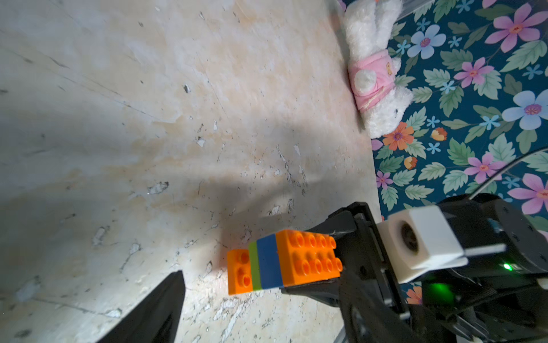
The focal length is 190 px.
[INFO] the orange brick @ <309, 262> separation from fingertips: 0.048 m
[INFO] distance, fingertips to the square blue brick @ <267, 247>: 0.042 m
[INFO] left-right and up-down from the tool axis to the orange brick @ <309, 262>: 0.031 m right, 0.023 m down
